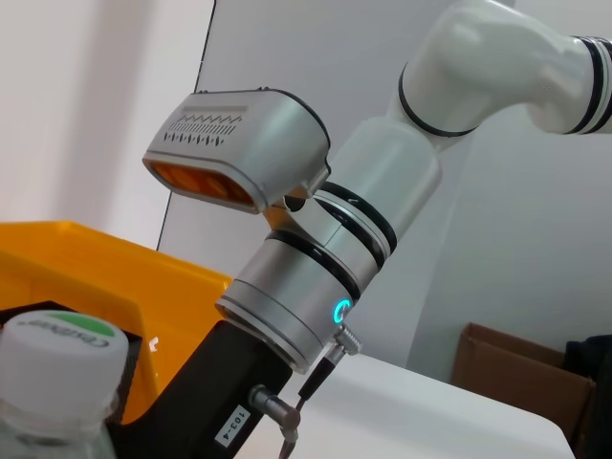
Judging from the image, how far is point (x=564, y=253) from point (x=92, y=435)?
(1) 5.841 meters
(2) 2.755 meters
(3) 1.299 meters
2
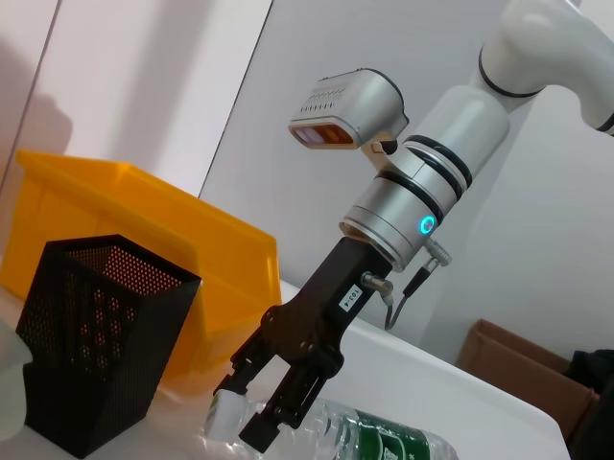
Judging from the image, how far is point (x=408, y=398) from point (x=557, y=303)?
(1) 3.968 meters
(2) 0.754 meters
(3) 1.311 meters
(4) 2.281 meters
4
